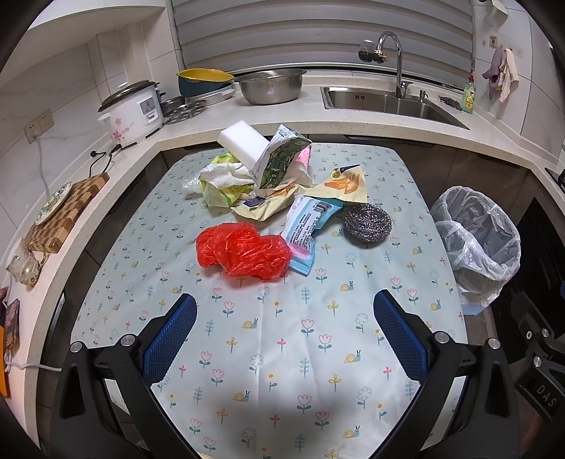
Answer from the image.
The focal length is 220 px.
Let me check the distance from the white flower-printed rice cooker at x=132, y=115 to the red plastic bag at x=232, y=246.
705 mm
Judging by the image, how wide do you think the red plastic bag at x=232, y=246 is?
69 mm
